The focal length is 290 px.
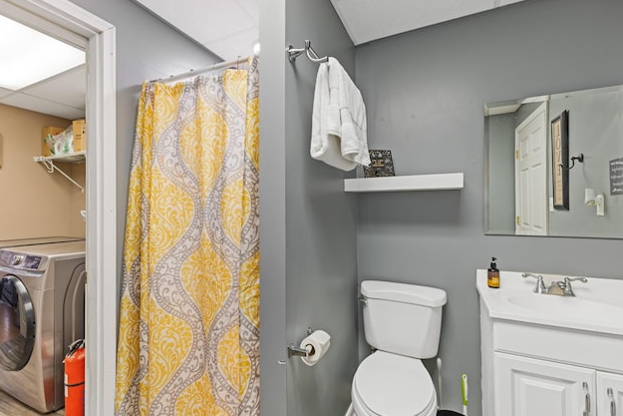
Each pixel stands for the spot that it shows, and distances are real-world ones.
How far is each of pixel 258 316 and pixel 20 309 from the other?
164 centimetres

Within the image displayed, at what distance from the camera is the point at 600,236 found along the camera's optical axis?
1457 mm

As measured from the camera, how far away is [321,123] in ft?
3.88

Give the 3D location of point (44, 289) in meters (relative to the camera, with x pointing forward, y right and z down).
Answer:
(1.75, -1.57, 0.48)

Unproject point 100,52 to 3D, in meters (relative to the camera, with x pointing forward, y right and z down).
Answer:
(1.40, -1.00, -0.73)

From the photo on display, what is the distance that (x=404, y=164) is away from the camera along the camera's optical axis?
6.24 ft

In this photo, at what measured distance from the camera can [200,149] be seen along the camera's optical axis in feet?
4.71

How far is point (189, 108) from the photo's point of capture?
147cm

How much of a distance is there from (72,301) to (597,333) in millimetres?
2716

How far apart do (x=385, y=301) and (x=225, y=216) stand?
3.42 feet

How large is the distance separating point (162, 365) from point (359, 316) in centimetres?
120

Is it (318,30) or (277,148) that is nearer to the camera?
(277,148)

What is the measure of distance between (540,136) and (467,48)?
66cm

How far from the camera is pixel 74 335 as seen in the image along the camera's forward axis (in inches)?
74.5

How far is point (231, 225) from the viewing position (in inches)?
51.2

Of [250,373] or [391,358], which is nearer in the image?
[250,373]

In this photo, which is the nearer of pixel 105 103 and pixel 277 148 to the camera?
pixel 277 148

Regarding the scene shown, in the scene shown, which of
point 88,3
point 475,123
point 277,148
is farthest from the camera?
point 475,123

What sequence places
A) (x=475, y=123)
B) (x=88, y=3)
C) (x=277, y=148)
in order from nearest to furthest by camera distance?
(x=277, y=148) → (x=88, y=3) → (x=475, y=123)

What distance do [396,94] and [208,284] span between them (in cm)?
161

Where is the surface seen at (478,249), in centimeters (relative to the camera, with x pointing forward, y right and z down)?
(171, 98, 24)

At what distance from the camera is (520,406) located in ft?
4.01

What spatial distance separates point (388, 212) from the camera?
1.93m
